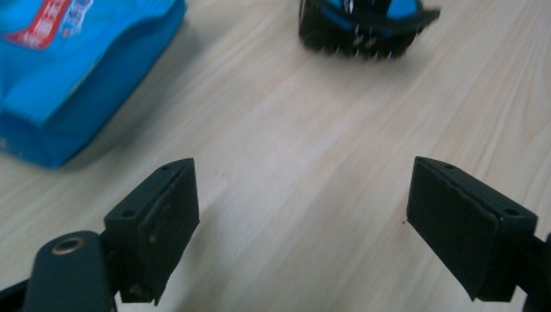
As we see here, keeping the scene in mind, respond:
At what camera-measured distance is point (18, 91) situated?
9.9 centimetres

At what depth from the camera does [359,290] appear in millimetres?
109

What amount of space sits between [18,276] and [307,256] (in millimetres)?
102

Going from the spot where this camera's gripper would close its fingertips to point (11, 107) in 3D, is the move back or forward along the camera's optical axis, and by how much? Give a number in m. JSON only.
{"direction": "back", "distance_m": 0.018}

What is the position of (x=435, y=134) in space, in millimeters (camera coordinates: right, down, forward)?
(84, -11, 146)

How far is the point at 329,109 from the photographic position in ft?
0.486

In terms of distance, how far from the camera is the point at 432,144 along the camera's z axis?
0.470 ft

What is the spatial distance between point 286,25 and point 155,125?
0.333 ft

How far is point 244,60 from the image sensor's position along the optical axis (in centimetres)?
15.9

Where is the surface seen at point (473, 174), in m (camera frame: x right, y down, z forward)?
(0.097, 0.009, 0.137)

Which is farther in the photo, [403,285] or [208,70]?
[208,70]

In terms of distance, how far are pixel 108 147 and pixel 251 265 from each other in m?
0.083

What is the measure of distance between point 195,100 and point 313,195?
0.076 meters

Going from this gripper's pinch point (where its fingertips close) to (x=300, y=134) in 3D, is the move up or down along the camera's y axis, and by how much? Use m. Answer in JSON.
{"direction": "up", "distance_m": 0.018}

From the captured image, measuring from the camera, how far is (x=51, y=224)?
0.363ft

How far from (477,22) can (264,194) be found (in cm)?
19.6

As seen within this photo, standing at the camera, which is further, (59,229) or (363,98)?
(363,98)

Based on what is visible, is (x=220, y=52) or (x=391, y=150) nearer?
(x=391, y=150)

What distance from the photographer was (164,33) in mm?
145

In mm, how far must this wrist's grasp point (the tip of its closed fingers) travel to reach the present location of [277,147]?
26

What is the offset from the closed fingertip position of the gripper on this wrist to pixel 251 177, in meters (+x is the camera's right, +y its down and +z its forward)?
(-0.020, 0.002, 0.013)

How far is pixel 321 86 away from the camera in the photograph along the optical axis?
0.509 ft

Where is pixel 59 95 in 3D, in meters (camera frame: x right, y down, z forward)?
(-0.078, -0.022, 0.101)

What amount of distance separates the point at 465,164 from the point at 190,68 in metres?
0.151

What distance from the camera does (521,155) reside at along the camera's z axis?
0.475ft
